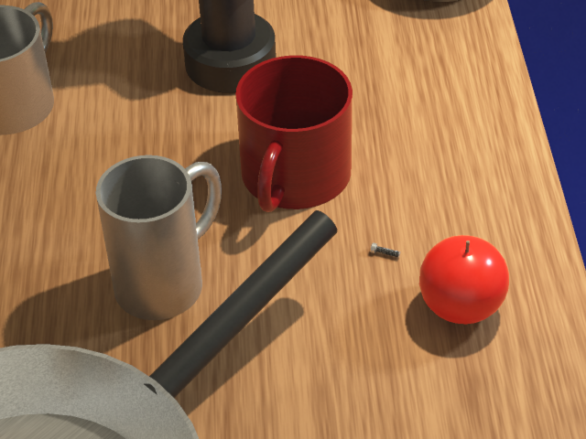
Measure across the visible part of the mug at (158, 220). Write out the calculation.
True span: about 11.9 cm
Endpoints: (158, 156), (158, 319)
Span in pixels = 319 - 156 = 163 px
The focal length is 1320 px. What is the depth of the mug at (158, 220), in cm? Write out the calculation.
Distance = focal length * true span / span in pixels = 1320 * 11.9 / 163 = 96.4 cm
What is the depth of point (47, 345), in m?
0.878
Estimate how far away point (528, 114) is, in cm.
109.2
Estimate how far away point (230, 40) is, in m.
1.095
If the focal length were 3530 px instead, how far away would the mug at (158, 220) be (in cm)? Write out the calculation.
Distance = focal length * true span / span in pixels = 3530 * 11.9 / 163 = 257.7 cm
